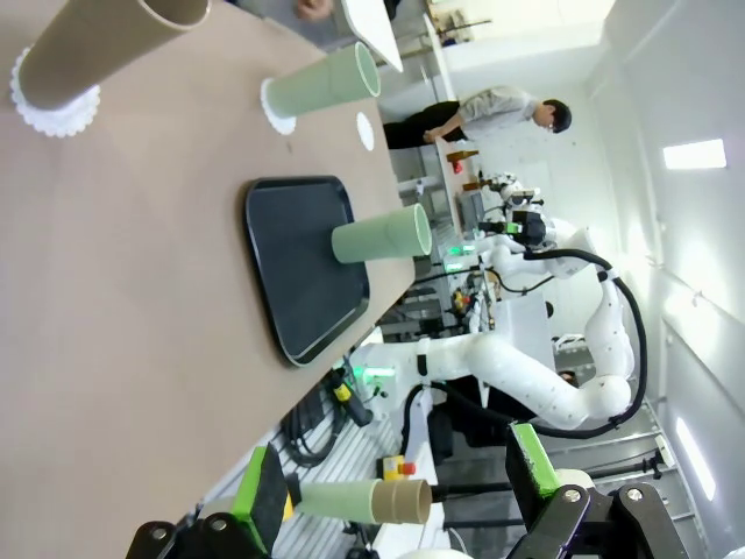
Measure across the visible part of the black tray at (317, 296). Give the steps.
Physical size ≈ 26.0 cm
Opposite edges: (288, 178), (328, 343)
Size in pixels = √((328 − 288)² + (343 − 178)²) = 170 px
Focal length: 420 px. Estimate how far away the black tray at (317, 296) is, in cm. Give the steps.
Distance = focal length × physical size ÷ size in pixels = 420 × 26.0 ÷ 170 = 64.2 cm
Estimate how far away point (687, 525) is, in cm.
225.4
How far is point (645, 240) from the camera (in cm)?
363.4
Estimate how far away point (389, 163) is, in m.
1.151
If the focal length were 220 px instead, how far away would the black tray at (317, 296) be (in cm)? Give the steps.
Distance = focal length × physical size ÷ size in pixels = 220 × 26.0 ÷ 170 = 33.6 cm
